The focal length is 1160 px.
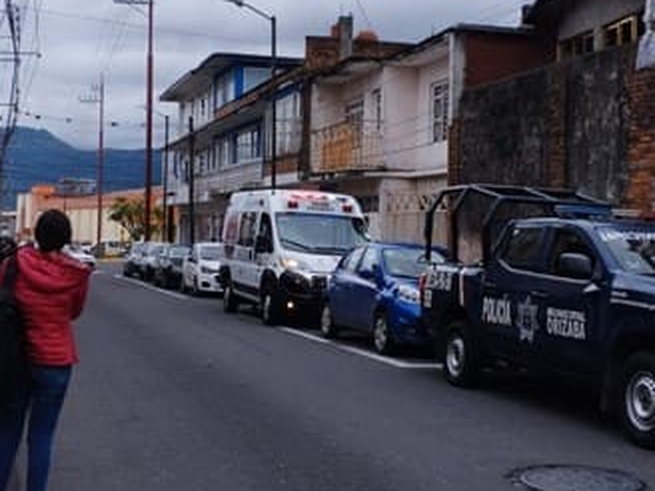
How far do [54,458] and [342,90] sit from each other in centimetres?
2838

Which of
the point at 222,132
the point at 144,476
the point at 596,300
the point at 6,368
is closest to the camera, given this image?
the point at 6,368

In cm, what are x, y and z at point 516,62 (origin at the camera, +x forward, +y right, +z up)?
(2610, 427, 413)

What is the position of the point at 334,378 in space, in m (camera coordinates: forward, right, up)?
(12.96, 0.08, -1.47)

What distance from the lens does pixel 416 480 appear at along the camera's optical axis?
7804 millimetres

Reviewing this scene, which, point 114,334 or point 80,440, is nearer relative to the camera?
point 80,440

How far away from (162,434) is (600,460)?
3467mm

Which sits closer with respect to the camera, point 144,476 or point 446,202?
point 144,476

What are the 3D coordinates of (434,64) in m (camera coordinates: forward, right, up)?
(28.82, 2.66, 4.50)

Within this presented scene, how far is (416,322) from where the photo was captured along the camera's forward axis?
594 inches

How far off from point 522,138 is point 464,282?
401 inches

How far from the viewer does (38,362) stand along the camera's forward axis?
242 inches

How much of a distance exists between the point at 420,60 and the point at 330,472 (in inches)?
867

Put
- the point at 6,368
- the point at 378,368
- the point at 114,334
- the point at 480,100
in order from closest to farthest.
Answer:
the point at 6,368 < the point at 378,368 < the point at 114,334 < the point at 480,100

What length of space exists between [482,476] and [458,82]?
1902 centimetres

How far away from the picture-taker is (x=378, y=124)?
103 feet

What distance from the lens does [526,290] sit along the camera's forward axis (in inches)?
427

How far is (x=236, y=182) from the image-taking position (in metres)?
46.7

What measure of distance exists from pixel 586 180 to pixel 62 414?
1114cm

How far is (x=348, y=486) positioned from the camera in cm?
761

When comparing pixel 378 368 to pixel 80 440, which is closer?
pixel 80 440

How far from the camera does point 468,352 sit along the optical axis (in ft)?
39.6

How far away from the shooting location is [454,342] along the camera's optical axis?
1247 centimetres
